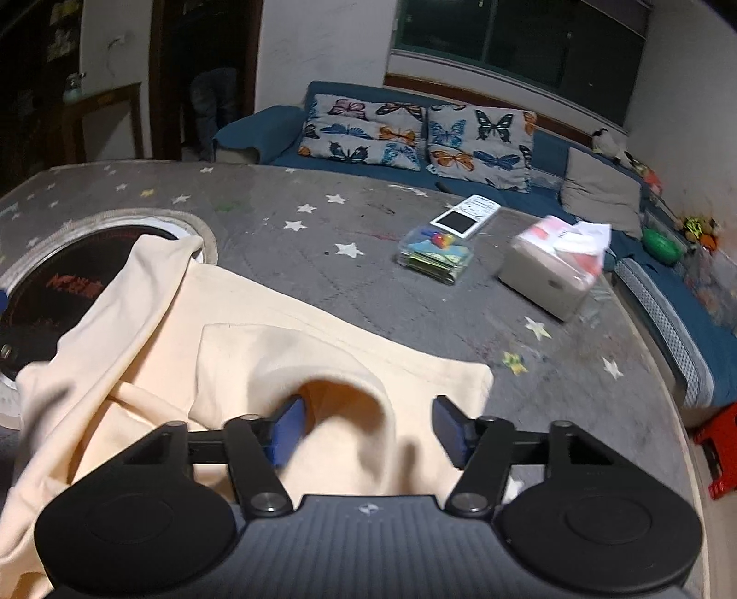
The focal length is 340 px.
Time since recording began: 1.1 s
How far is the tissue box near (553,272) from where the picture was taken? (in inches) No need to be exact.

11

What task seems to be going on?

Folding or handling cloth

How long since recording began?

It has been 1.1 s since recording began.

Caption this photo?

A gripper is over a piece of cloth on a star-patterned table, with a sofa behind.

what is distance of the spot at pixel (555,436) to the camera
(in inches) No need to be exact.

3

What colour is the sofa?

The sofa is blue.

